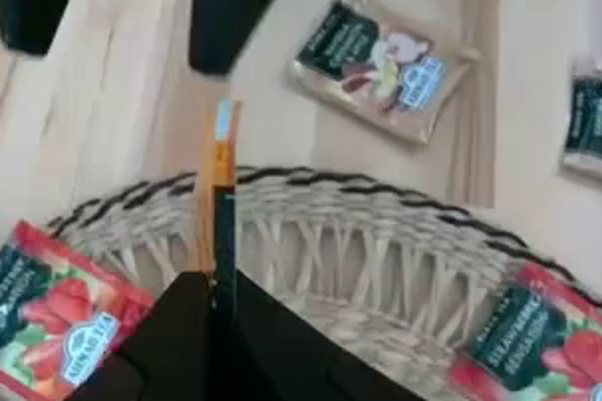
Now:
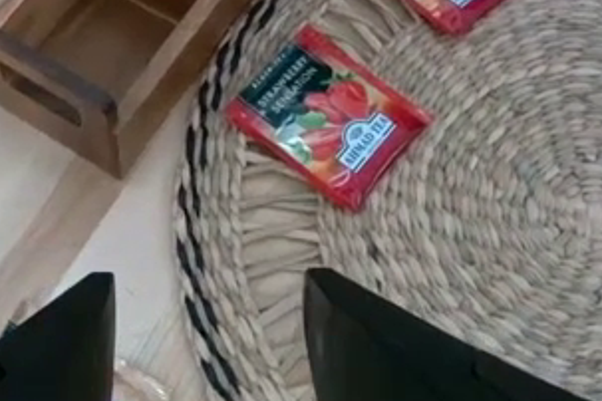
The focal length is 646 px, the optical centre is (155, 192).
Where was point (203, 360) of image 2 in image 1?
out of view
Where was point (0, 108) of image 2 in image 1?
out of view
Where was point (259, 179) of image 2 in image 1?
out of view
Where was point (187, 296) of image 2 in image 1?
out of view
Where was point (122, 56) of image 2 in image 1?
out of view
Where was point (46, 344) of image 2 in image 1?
on the gripper
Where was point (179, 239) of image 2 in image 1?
out of view
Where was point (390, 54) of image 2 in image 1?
out of view
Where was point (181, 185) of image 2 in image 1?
out of view
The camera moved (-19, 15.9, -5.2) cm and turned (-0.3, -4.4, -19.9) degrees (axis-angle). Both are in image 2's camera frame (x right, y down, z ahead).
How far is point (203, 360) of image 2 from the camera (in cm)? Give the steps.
Match in image 1: out of view, so can't triangulate
Depth by eye ≈ 27.6 cm
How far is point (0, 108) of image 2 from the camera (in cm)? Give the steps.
Match in image 1: out of view, so can't triangulate
Depth by eye ≈ 31.5 cm
